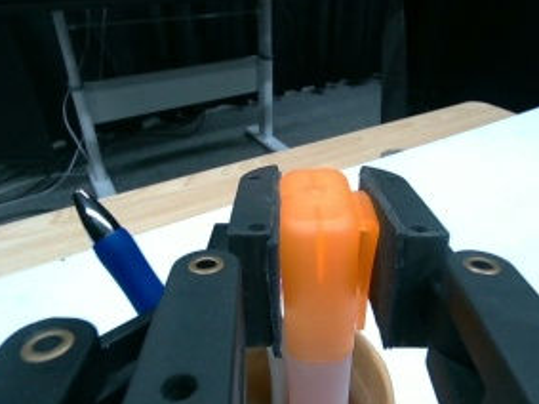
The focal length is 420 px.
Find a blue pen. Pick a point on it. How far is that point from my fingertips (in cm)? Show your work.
Where the fingertips would meet: pixel (326, 230), depth ≈ 11.2 cm
Blue pen: pixel (117, 248), depth ≈ 11.5 cm
Forward = object depth − fingertip depth = 11.5 − 11.2 = 0.3 cm
Right of the fingertips ≈ -5.8 cm
Down from the fingertips ≈ 0.5 cm
Straight-line distance = √(forward² + right² + down²) = √(0.3² + (-5.8)² + 0.5²) = 5.8 cm
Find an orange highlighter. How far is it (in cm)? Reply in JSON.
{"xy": [330, 225], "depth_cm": 8.8}
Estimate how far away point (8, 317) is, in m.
0.248
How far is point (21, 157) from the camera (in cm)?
157.5
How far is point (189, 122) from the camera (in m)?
2.130
